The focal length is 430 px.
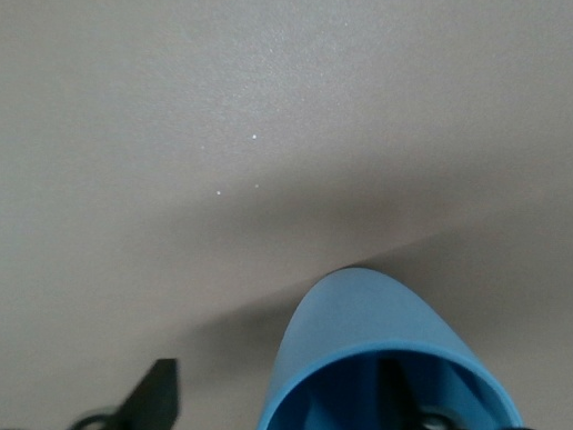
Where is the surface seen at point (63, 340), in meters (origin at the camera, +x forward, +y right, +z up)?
(0.238, -0.121, -0.068)

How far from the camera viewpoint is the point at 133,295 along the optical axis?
230mm

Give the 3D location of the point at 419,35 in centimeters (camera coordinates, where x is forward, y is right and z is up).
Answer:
(19.6, 6.2, 8.3)

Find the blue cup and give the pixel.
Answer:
(373, 387)

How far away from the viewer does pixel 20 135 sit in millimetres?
215

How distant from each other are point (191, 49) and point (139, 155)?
5.7 cm

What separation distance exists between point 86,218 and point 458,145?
190 mm

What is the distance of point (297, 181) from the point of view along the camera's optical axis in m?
0.213

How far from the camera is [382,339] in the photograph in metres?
0.131

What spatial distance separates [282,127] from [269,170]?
2.2cm

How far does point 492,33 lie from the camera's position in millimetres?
194

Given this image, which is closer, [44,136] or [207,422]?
[44,136]

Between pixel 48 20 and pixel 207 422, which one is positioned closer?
pixel 48 20

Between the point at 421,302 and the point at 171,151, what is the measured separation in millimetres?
138

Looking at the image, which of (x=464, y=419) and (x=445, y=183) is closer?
(x=464, y=419)

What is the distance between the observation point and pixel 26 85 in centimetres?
21.0

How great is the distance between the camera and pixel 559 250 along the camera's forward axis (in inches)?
8.40

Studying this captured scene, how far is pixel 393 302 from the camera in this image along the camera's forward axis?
0.169 meters
